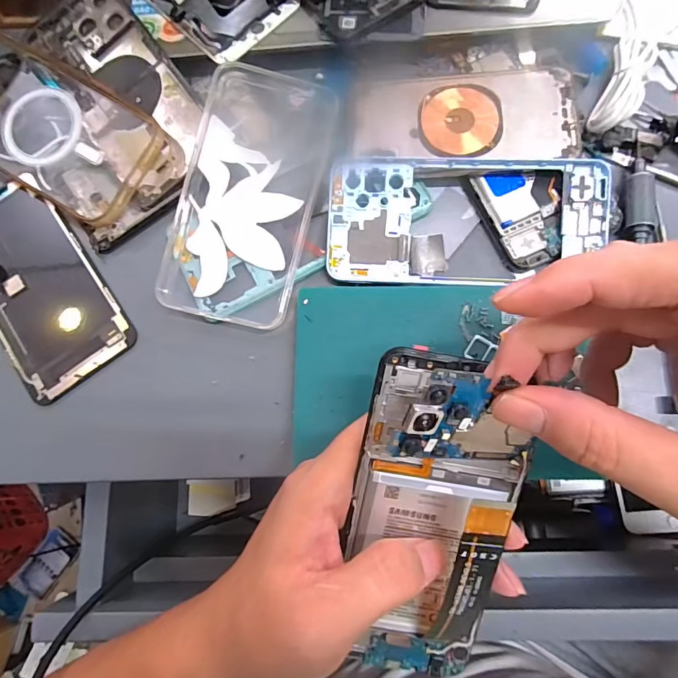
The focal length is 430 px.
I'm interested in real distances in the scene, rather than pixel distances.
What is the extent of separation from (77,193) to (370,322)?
0.720 ft

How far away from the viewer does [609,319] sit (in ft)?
0.458

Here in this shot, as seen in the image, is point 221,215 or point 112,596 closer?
point 221,215

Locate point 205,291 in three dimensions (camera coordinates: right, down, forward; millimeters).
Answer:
(-83, -30, 268)

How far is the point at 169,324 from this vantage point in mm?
269

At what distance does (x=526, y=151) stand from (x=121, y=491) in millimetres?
355

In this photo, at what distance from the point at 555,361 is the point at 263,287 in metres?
0.171

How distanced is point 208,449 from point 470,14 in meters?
0.328

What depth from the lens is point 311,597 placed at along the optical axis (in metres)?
0.164

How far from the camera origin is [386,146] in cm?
26.9

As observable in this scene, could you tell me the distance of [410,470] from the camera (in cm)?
18.7

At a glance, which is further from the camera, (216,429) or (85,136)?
(85,136)

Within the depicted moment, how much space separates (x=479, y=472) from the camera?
18.9 cm

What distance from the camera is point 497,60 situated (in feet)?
0.942

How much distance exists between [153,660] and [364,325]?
19.8 centimetres

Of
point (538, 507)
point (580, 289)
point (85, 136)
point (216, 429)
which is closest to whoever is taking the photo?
point (580, 289)

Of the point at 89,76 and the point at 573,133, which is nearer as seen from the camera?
the point at 573,133

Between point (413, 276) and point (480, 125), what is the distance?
10.4 centimetres

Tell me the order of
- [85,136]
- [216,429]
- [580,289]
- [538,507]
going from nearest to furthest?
[580,289] < [216,429] < [85,136] < [538,507]

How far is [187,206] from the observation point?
270mm

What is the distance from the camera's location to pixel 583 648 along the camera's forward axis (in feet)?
1.322

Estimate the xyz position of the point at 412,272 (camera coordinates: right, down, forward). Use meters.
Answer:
(0.045, -0.041, 0.265)

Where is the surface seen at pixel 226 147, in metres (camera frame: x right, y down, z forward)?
(-0.072, -0.122, 0.272)
